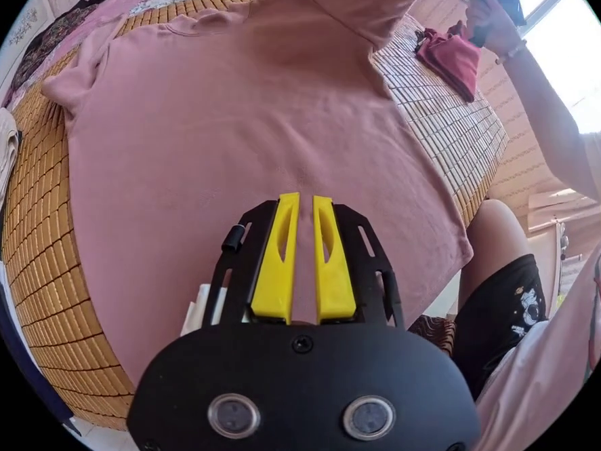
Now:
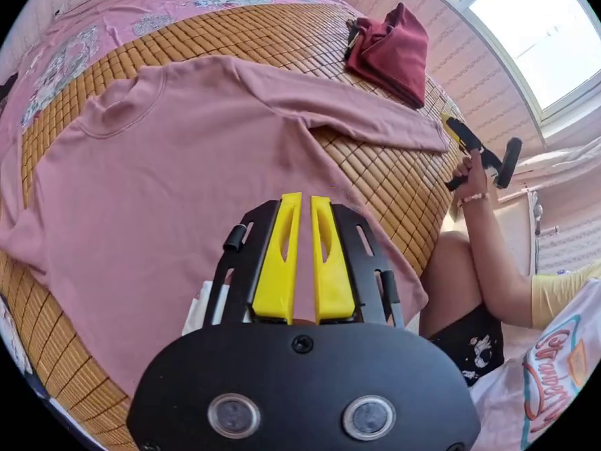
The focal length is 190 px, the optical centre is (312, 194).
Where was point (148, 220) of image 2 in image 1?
[296, 79]
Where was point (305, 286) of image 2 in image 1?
[404, 159]
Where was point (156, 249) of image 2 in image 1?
[300, 96]
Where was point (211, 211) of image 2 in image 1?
[345, 91]
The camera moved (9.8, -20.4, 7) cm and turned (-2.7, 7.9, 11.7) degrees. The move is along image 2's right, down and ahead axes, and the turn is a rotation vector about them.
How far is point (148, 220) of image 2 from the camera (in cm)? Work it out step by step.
In image 1: (296, 79)
Lens distortion: too large to triangulate
Estimated depth: about 17.3 cm
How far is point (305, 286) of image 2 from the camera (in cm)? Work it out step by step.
In image 1: (404, 159)
Lens distortion: too large to triangulate
Estimated depth: about 21.6 cm
